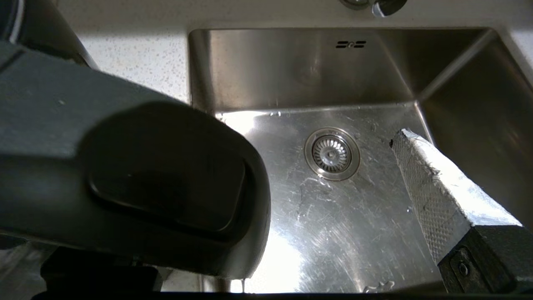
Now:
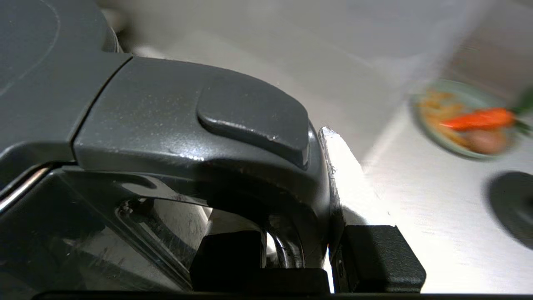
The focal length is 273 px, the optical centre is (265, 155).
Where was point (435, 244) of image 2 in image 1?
out of view
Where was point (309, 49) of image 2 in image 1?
out of view
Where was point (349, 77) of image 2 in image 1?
out of view
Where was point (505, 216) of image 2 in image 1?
out of view
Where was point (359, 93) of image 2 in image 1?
out of view
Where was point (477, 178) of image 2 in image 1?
out of view
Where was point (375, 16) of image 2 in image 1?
out of view
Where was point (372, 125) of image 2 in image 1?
out of view
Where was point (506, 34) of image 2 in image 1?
out of view
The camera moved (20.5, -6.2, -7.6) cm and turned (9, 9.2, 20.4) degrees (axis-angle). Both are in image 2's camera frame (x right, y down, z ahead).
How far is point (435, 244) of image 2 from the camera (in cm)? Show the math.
Same point in image 1: out of view, so can't triangulate
Estimated depth ≈ 40.2 cm
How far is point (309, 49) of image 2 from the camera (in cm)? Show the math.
Same point in image 1: out of view, so can't triangulate
Estimated depth ≈ 59.9 cm
